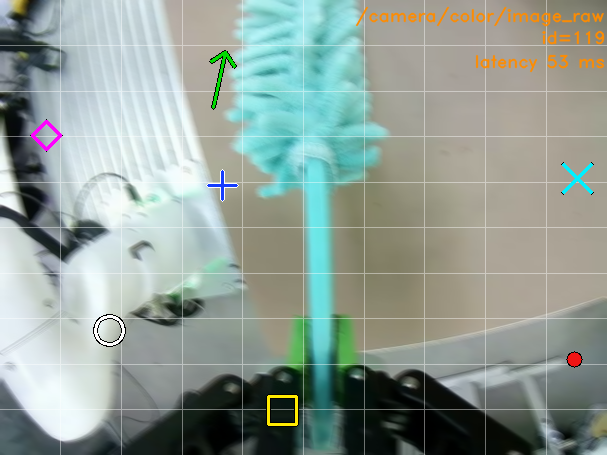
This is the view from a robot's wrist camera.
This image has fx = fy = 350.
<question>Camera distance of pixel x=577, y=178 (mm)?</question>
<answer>roughly 268 millimetres</answer>
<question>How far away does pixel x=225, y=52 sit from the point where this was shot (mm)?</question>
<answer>roughly 351 millimetres</answer>
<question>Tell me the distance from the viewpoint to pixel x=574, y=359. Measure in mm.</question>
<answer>roughly 1049 millimetres</answer>
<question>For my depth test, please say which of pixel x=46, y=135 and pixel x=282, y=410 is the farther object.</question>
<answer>pixel x=46, y=135</answer>
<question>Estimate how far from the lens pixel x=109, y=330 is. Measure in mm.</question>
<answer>roughly 324 millimetres</answer>
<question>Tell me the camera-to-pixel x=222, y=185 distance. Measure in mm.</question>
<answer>roughly 405 millimetres</answer>
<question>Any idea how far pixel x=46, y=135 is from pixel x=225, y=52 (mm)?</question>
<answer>roughly 564 millimetres</answer>
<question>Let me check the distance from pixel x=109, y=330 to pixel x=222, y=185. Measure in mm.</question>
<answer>roughly 211 millimetres</answer>
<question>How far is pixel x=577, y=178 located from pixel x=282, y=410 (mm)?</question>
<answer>roughly 365 millimetres</answer>
